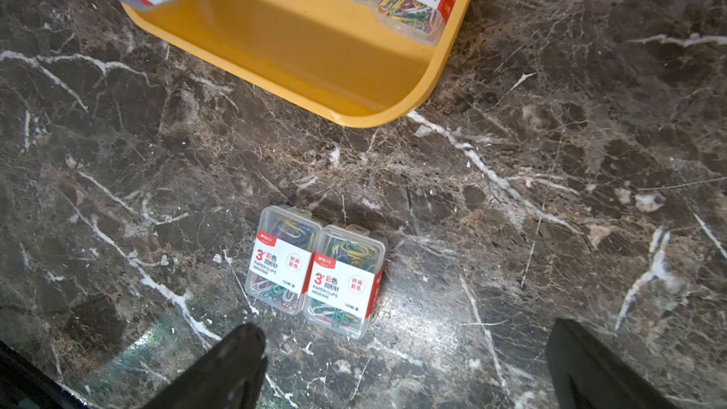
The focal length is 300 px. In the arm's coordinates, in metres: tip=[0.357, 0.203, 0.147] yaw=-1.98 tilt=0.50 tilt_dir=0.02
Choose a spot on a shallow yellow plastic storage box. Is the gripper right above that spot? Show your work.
Shallow yellow plastic storage box: at (305, 42)
Going straight down, the gripper lands at: (448, 235)
Gap right in the picture ≈ -0.116 m
Gap up in the picture ≈ 0.142 m
Picture right, in the arm's axes = (cos(yaw), sin(yaw)) = (cos(-1.98), sin(-1.98)) = (-0.398, -0.917)
Picture up, in the arm's axes = (-sin(yaw), cos(yaw)) = (0.917, -0.398)
Move = gap right · picture right + gap up · picture up = -0.116 · (-0.398, -0.917) + 0.142 · (0.917, -0.398) = (0.176, 0.050) m
New position = tip + move = (0.357, 0.203) + (0.176, 0.050) = (0.533, 0.253) m
Distance to move = √(0.176² + 0.050²) = 0.183 m
Lined up (within 0.02 m)? 0.183 ≥ 0.02, so no
